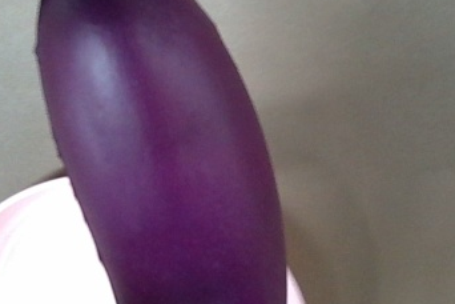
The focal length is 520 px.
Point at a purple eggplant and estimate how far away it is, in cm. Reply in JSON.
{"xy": [156, 128], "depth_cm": 8.7}
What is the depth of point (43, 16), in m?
0.089
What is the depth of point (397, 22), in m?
0.243
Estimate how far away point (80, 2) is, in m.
0.083
